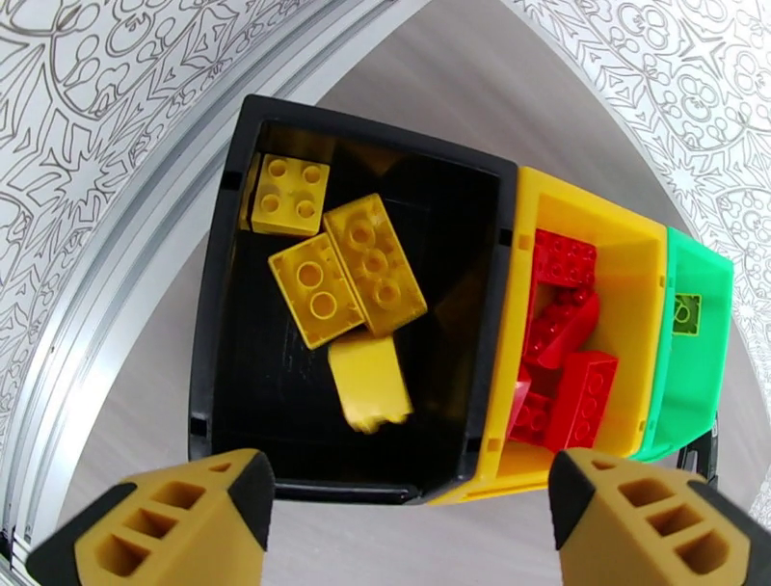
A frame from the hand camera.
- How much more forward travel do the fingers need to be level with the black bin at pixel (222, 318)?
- Approx. 5.6 centimeters
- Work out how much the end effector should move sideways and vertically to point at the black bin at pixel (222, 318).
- 6.3 centimeters left, 1.4 centimeters up
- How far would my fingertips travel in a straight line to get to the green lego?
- Approx. 28.4 centimeters
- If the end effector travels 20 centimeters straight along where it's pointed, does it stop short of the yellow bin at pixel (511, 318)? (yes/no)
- No
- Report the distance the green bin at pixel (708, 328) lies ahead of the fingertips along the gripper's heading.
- Approx. 15.1 centimeters
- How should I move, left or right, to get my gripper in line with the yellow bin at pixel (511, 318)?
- Right
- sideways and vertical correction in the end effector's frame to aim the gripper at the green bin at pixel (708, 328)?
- 25.7 centimeters right, 6.0 centimeters down
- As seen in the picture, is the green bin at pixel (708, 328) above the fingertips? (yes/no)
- Yes
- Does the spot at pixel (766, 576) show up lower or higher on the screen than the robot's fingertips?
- Lower
